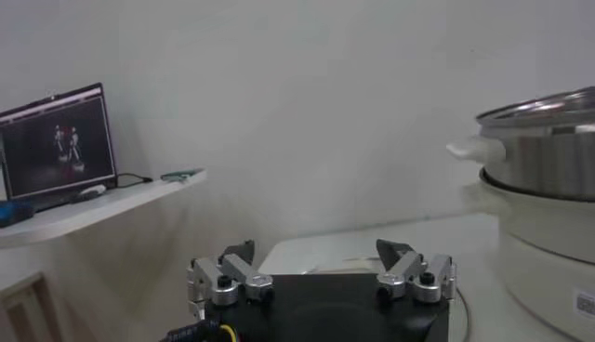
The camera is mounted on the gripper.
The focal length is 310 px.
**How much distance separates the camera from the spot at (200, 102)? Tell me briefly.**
The camera depth at the spot at (200, 102) is 72.9 cm.

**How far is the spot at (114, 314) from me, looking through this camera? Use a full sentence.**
The z-distance from the camera to the spot at (114, 314) is 91.9 cm.

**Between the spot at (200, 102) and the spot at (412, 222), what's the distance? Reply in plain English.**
Straight-line distance, the spot at (200, 102) to the spot at (412, 222): 56.0 cm.

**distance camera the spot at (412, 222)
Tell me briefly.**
The spot at (412, 222) sits 66.3 cm from the camera.

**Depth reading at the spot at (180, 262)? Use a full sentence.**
The image puts the spot at (180, 262) at a depth of 83.1 cm.

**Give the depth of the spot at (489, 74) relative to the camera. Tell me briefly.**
The depth of the spot at (489, 74) is 58.5 cm.

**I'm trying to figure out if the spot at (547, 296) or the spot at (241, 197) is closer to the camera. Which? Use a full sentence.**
In the depth comparison of the spot at (547, 296) and the spot at (241, 197), the closer one is the spot at (547, 296).

